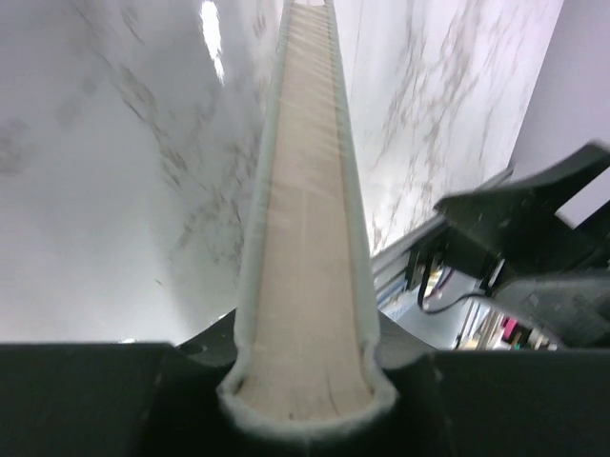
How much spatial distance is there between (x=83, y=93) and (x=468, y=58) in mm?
358

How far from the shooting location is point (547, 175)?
252 millimetres

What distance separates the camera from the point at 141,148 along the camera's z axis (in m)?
0.155

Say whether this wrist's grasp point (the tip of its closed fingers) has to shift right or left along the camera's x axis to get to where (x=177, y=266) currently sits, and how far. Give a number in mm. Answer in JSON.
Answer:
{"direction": "left", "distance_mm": 67}

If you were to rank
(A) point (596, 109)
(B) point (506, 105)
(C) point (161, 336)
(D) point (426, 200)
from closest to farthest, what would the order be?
(C) point (161, 336)
(D) point (426, 200)
(B) point (506, 105)
(A) point (596, 109)

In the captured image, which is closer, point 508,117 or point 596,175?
point 596,175

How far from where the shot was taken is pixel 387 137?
1.002 ft

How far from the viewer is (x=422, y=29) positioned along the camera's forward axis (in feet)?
0.935

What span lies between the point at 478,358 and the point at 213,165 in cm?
17.1

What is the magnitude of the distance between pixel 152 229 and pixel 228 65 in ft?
0.276

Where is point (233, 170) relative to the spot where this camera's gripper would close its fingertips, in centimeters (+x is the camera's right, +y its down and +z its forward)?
(-3.9, -4.9, 4.7)

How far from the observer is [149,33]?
0.140m

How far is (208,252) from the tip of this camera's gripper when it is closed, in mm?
78

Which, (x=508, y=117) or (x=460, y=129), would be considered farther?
(x=508, y=117)

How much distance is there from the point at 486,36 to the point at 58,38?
398mm

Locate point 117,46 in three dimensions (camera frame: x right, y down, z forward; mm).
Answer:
(-70, -67, 134)

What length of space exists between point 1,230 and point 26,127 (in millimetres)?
37

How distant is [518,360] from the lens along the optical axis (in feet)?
0.111

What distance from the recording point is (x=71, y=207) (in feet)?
0.467

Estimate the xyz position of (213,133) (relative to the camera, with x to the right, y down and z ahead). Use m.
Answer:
(-0.047, -0.046, 0.179)

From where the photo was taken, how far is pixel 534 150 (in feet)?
2.225

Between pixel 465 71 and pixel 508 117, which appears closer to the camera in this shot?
pixel 465 71

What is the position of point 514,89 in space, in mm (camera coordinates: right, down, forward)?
(291, -201, 528)

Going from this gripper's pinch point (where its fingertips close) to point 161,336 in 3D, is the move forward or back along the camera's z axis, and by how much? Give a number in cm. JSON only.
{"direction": "forward", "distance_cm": 5.3}

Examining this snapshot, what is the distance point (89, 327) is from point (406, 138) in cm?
27.8

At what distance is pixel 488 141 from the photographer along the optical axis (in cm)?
52.8

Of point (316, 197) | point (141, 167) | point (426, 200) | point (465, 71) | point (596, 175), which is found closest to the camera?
point (316, 197)
